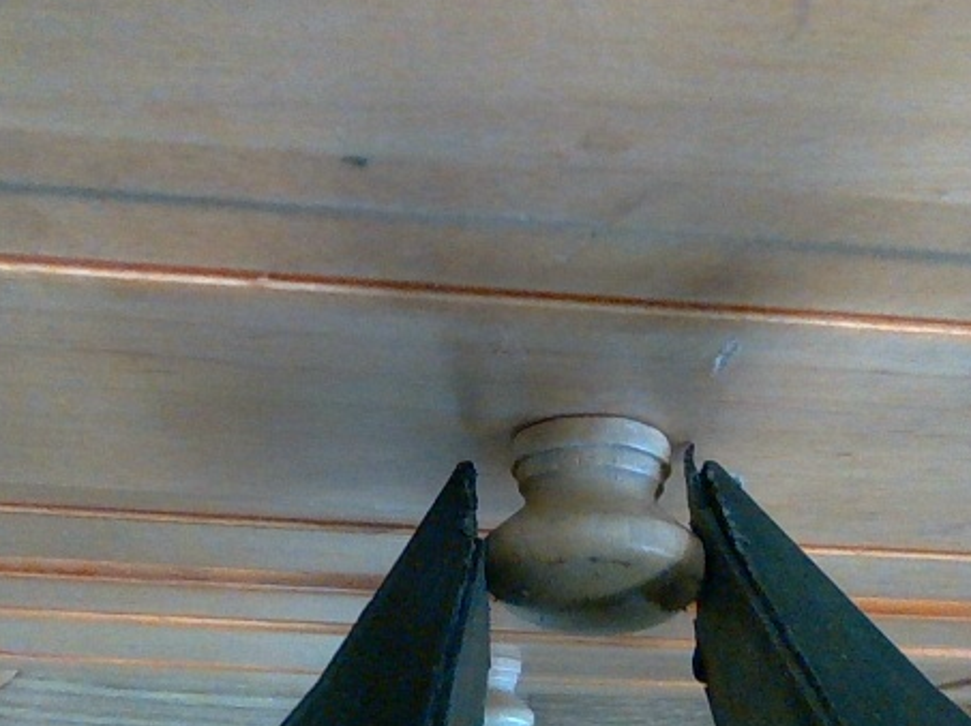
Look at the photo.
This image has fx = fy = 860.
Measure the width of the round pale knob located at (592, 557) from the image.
Around 1.7 centimetres across.
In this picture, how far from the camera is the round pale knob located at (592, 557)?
Roughly 8.3 centimetres from the viewpoint.
